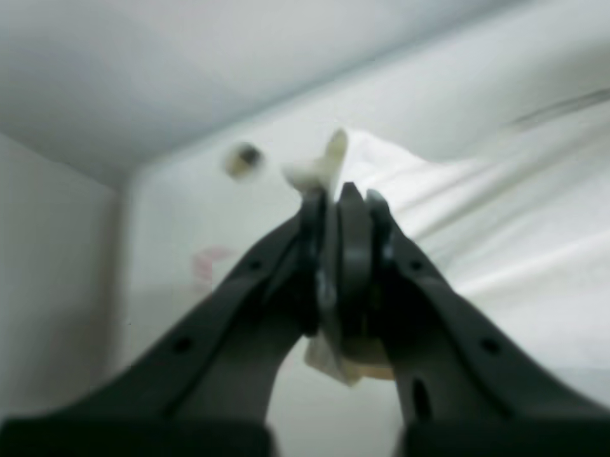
Between the spot at (499, 101) and the spot at (6, 114), the one lying at greater depth is the spot at (6, 114).
The camera's distance to the spot at (152, 124) comes out to 27.7 inches.
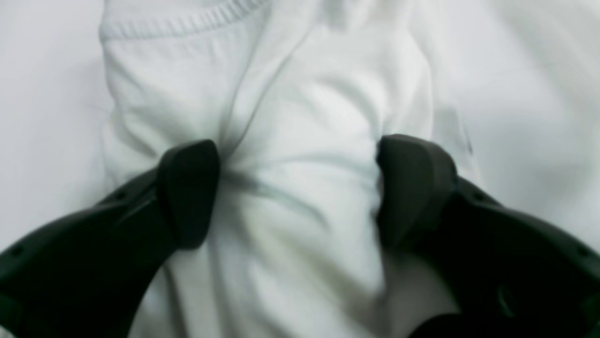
Between the spot at (20, 201) and the spot at (20, 23), the one lying at greater depth is the spot at (20, 23).
The camera's distance to the spot at (34, 35) comes out to 5.8 inches.
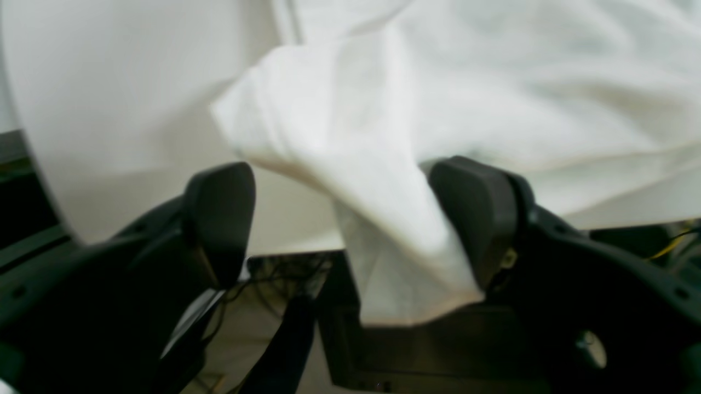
Between the spot at (653, 77) and the spot at (88, 183), the one lying at greater depth is the spot at (88, 183).
The camera's distance to the spot at (615, 177) comes out to 5.6 inches.
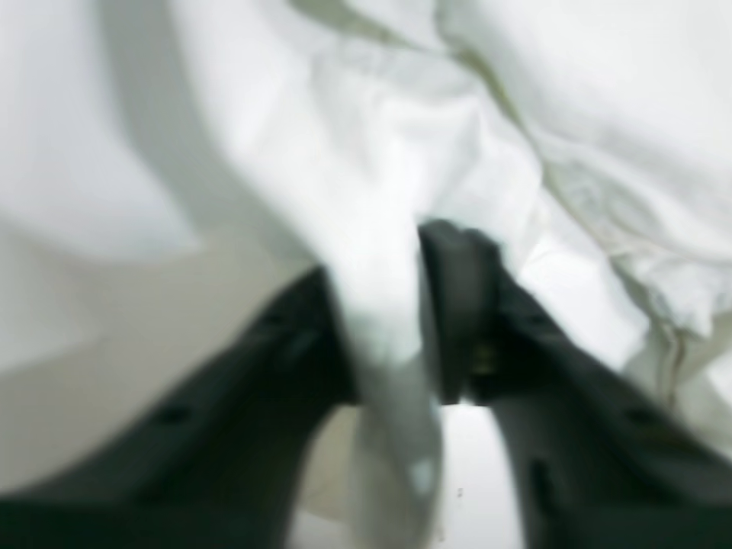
The camera's distance to the spot at (142, 362) comes out to 4.1 inches.
